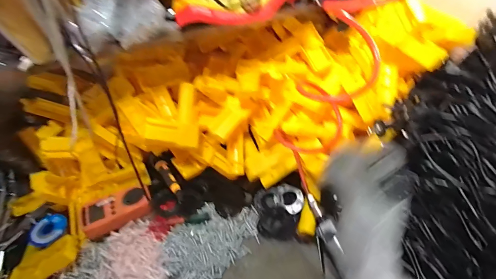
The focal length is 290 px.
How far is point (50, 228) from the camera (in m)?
0.516
